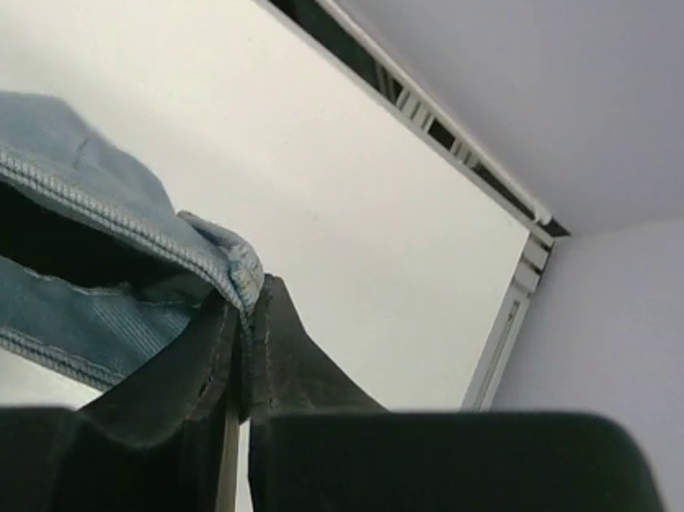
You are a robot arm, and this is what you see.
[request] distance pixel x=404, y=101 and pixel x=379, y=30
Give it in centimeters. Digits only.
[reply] 7.6
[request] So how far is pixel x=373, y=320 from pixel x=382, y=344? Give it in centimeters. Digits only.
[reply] 2.3
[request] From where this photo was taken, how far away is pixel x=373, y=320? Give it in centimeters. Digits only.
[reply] 58.3
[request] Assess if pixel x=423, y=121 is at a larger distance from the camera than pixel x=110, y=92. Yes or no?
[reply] Yes.
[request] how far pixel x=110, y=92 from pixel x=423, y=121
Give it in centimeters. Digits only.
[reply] 30.9
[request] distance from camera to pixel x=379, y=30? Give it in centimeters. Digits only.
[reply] 60.0
